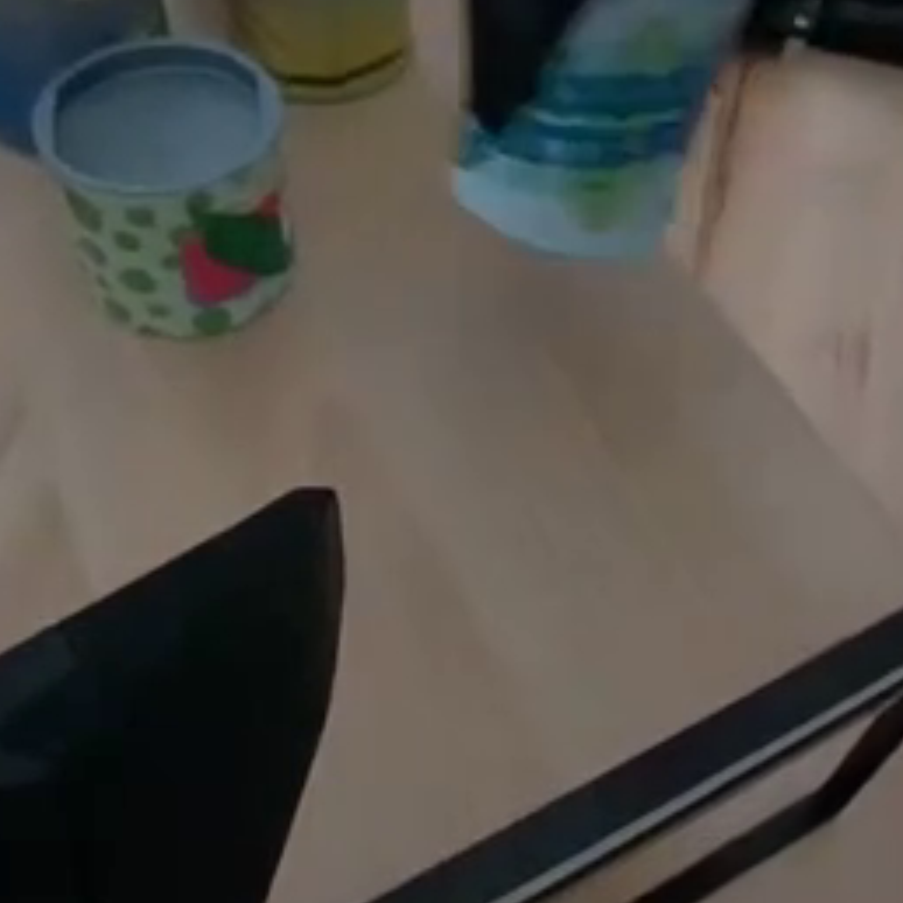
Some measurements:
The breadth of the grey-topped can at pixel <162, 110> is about five centimetres.
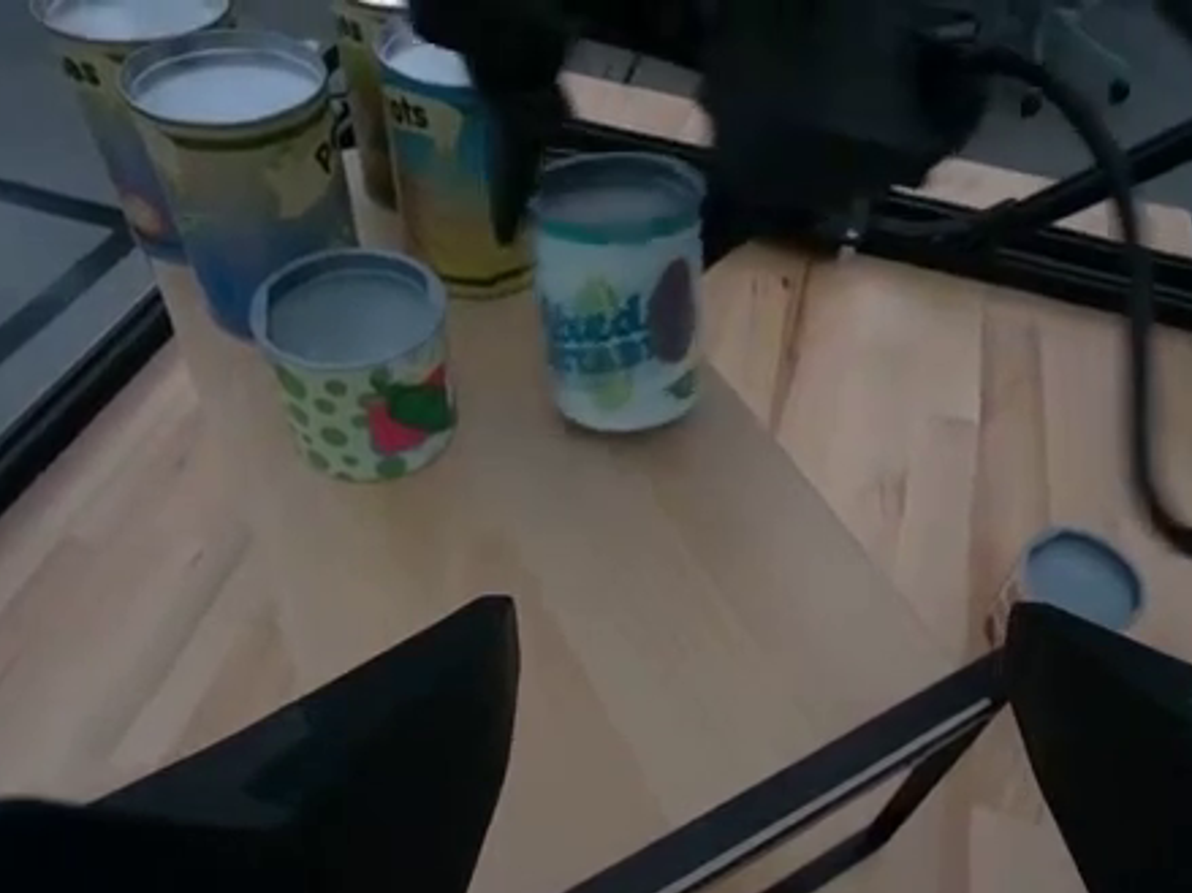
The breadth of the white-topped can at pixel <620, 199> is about six centimetres.
